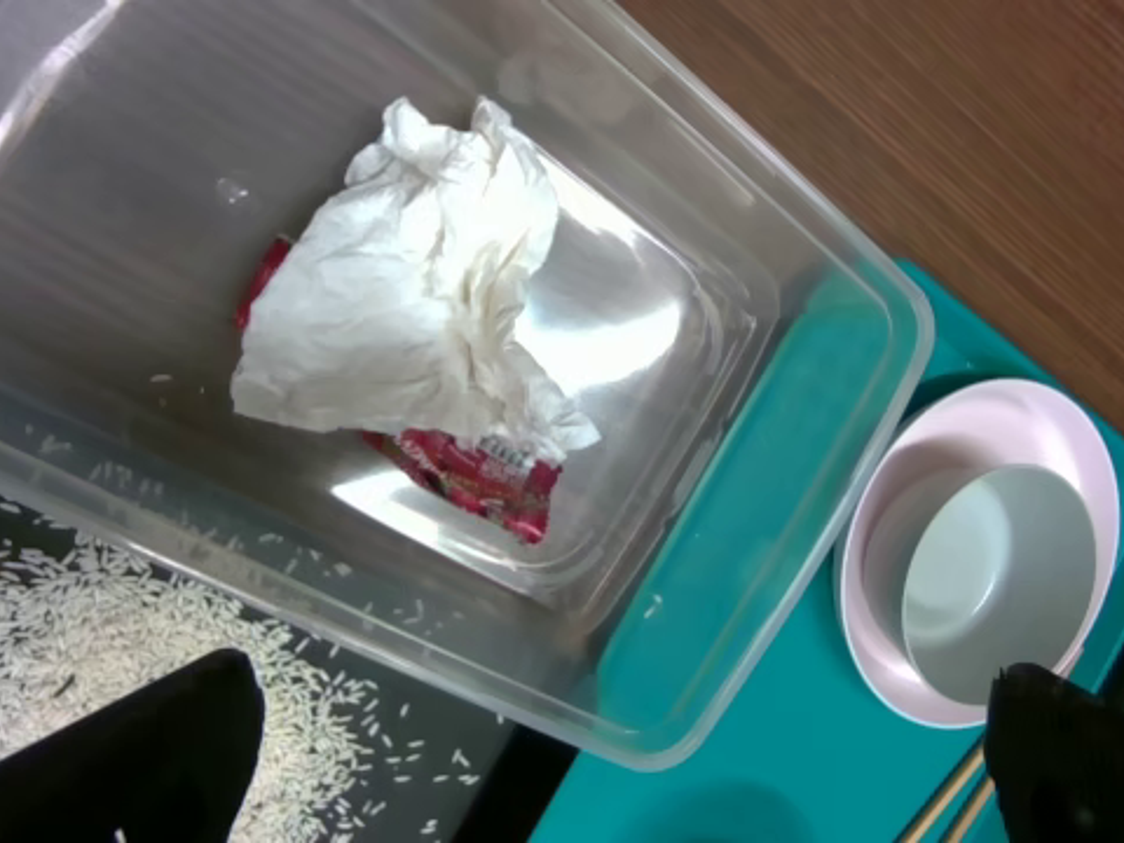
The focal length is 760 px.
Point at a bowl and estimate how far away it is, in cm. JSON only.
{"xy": [987, 537], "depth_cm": 40.7}
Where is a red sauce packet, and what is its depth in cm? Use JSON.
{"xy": [488, 478], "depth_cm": 28.0}
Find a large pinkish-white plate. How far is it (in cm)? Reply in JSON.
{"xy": [1008, 422], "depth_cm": 39.7}
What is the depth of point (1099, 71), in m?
0.402
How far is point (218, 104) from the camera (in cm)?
26.5
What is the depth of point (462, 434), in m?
0.270
